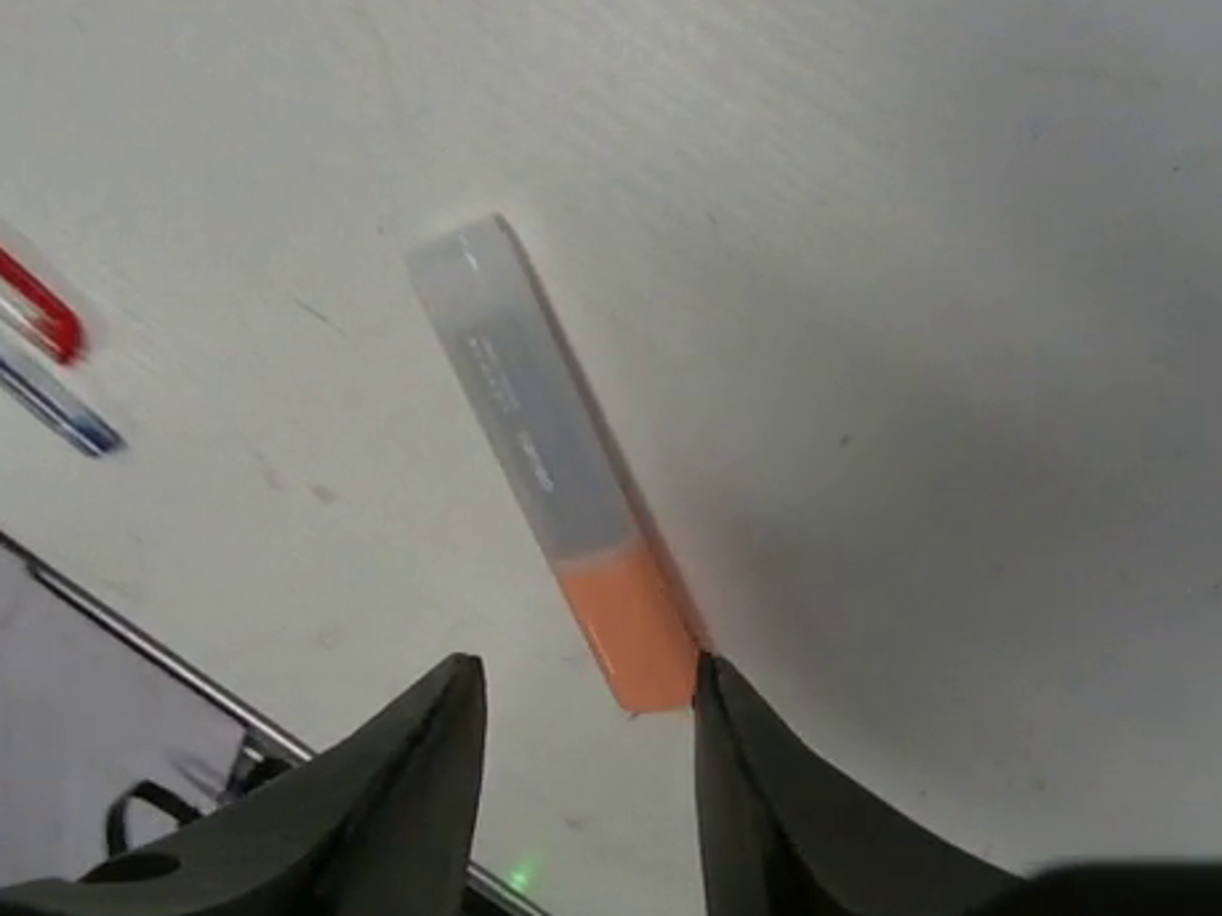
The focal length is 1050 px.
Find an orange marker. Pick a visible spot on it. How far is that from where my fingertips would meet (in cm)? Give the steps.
Where the fingertips would meet: at (587, 678), depth ≈ 14.9 cm
Orange marker: at (547, 467), depth ≈ 22.4 cm
Forward = object depth − fingertip depth = 22.4 − 14.9 = 7.5 cm
Right of the fingertips ≈ -1.2 cm
Down from the fingertips ≈ -3.7 cm
Total distance = √(forward² + right² + down²) = √(7.5² + (-1.2)² + (-3.7)²) = 8.4 cm
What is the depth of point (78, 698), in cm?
38.4
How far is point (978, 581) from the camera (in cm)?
21.6
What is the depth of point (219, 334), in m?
0.255
